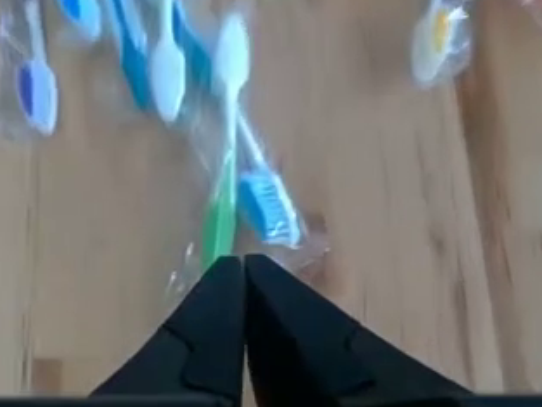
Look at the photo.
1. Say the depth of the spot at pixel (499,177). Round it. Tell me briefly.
9 inches from the camera.
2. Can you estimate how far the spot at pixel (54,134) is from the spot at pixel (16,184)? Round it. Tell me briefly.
Just about 1 inch.
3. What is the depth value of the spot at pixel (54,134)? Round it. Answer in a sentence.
It's roughly 9 inches from the lens.
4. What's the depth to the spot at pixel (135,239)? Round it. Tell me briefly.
Close to 9 inches.
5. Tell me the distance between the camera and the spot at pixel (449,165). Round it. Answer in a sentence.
The camera is 9 inches from the spot at pixel (449,165).
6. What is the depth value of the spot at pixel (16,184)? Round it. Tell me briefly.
9 inches.
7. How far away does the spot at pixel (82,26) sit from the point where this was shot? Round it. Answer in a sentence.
Its depth is about 9 inches.
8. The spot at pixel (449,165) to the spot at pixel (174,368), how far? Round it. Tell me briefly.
~7 inches
